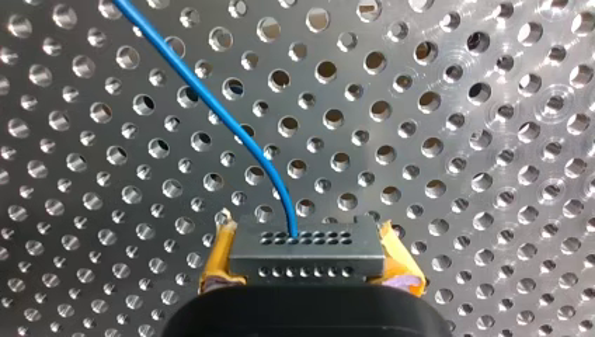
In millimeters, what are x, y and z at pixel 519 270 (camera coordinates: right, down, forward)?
(108, 44, 208)

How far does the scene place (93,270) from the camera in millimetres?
221

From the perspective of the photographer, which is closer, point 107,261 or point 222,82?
point 222,82

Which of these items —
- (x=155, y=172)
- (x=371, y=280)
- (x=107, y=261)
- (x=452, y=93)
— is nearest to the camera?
(x=371, y=280)

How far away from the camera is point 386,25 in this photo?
0.549 feet

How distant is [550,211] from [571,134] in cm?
3.7

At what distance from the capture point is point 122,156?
200mm

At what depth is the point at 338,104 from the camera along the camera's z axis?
7.10 inches

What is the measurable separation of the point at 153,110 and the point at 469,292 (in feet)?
0.578

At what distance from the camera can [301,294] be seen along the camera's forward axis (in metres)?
0.082

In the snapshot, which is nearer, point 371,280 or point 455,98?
point 371,280

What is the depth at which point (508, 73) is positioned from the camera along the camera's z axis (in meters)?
0.173

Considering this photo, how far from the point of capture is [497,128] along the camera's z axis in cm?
18.1

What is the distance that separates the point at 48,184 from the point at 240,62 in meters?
0.111

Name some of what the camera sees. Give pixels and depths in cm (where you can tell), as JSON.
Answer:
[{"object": "blue cable", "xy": [211, 106]}, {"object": "black connector", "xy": [306, 246], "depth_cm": 11.5}]

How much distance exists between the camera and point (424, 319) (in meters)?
0.078

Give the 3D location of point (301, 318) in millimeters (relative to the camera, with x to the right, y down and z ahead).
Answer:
(0, 25, 77)

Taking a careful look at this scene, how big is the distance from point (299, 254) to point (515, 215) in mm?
132
